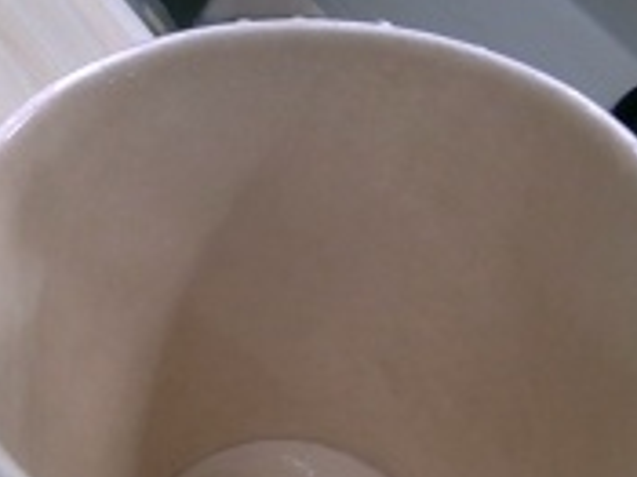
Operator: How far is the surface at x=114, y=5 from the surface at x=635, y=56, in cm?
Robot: 109.8 centimeters
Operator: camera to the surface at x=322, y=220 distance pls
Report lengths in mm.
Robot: 114 millimeters
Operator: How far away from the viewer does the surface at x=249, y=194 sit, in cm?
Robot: 11.0 centimeters
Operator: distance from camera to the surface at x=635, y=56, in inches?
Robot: 55.1 inches
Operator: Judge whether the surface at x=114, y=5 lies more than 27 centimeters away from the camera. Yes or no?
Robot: Yes
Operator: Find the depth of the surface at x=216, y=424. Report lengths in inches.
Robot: 6.0 inches
